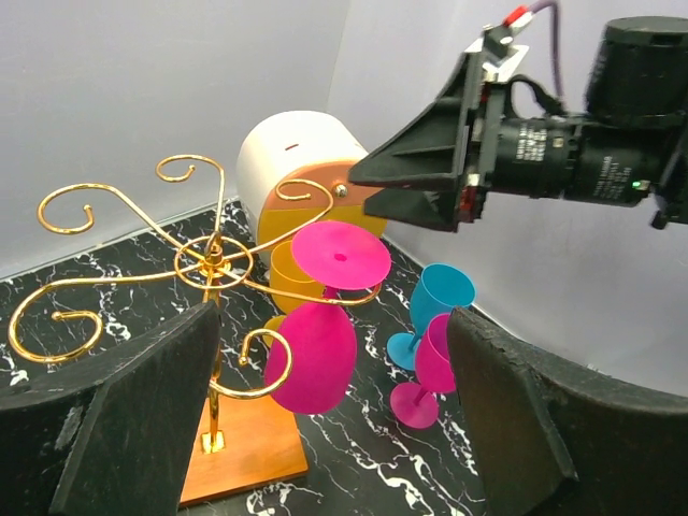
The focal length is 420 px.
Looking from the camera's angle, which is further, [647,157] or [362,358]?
[362,358]

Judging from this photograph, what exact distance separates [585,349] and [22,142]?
0.95 metres

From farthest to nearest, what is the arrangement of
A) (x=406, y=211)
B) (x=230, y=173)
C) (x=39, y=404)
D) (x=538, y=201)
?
(x=230, y=173), (x=538, y=201), (x=406, y=211), (x=39, y=404)

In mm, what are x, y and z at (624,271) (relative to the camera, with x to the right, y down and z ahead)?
(445, 16, 645)

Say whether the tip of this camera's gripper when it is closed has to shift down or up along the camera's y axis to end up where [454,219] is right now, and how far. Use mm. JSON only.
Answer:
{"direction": "up", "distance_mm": 52}

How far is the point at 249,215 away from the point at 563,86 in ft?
1.65

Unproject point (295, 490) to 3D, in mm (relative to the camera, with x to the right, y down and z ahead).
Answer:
(-50, 278, 506)

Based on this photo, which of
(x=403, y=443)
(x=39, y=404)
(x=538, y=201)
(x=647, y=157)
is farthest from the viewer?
(x=538, y=201)

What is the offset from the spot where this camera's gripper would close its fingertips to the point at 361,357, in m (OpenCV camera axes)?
(0.042, 0.135, 0.523)

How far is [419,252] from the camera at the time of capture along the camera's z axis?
3.015 feet

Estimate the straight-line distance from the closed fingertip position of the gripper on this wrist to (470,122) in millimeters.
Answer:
200

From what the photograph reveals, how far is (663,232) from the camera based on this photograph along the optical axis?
1.929 ft

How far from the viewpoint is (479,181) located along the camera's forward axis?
285 millimetres

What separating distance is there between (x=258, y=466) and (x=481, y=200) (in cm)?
40.0

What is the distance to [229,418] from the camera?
1.746 feet

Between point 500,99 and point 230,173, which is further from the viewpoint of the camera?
point 230,173

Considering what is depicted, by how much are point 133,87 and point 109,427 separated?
69.6cm

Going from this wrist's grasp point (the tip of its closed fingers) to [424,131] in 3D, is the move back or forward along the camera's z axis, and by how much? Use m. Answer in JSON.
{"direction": "forward", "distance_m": 0.151}

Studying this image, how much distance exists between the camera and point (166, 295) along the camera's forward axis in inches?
26.64

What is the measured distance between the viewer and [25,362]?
0.55 metres

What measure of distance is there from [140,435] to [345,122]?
3.020ft

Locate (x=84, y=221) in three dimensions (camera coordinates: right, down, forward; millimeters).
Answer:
(-428, -66, 709)

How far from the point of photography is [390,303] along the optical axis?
0.77m

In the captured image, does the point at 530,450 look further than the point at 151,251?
No

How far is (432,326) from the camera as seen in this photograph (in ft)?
1.76

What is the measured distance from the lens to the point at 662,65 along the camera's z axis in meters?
0.24

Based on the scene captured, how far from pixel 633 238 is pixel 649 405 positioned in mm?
683
